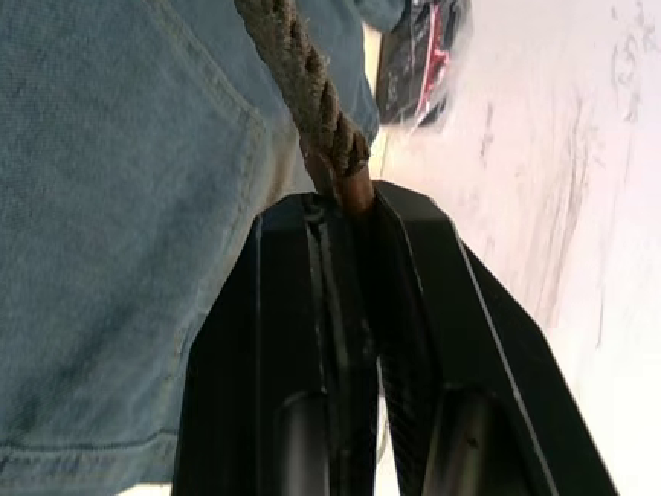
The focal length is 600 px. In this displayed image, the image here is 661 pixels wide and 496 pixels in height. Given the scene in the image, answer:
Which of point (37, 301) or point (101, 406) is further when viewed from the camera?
point (101, 406)

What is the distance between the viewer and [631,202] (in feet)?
1.99

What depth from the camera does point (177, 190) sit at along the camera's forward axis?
0.746 ft

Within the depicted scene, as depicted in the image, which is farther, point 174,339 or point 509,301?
point 174,339

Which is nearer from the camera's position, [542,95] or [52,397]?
[52,397]

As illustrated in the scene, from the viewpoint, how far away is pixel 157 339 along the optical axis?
0.23 metres

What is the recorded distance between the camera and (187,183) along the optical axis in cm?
23.2

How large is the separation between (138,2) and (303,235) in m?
0.14

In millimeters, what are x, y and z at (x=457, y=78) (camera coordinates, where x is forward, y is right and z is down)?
(625, 132, -178)

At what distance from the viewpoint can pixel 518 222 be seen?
0.63 m

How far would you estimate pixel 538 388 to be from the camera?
64 mm

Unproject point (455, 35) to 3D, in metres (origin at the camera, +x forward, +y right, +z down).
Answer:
(0.543, 0.114, -0.195)

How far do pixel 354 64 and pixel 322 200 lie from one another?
352mm

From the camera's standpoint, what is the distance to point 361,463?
0.07 metres

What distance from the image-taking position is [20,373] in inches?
6.58

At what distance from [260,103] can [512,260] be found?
42.3cm

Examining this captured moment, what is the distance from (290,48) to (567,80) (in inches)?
23.56
